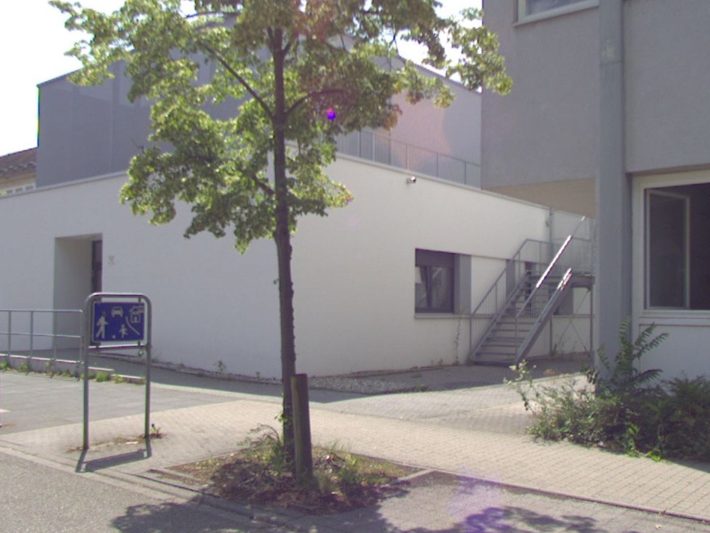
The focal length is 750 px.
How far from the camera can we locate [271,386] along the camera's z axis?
13.3 metres

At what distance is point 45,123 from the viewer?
2310cm

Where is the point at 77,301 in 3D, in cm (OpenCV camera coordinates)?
(-736, 90, 1991)

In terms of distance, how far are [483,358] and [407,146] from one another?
603 cm

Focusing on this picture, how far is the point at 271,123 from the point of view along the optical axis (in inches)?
301

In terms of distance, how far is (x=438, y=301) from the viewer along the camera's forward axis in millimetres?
20234

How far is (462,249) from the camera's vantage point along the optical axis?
1872 cm

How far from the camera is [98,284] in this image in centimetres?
2034

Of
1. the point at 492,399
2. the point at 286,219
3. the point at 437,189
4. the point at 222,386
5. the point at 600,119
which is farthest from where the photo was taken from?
the point at 437,189

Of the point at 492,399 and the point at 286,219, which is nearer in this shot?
the point at 286,219

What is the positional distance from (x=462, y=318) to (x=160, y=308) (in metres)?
7.24

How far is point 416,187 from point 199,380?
260 inches

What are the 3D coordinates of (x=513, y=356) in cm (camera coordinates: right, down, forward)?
(388, 212, 1814)

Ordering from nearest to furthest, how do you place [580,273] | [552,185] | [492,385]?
[552,185]
[492,385]
[580,273]

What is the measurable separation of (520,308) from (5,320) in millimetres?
14493

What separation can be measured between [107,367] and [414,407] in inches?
308

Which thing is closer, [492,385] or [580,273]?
[492,385]

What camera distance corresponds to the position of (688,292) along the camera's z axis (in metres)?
10.2

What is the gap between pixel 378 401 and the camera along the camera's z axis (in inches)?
450

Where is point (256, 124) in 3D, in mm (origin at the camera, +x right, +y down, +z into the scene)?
(-909, -1282, 6974)

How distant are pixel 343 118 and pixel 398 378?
999 centimetres

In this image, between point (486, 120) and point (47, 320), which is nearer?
point (486, 120)

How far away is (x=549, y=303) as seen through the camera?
1935 cm
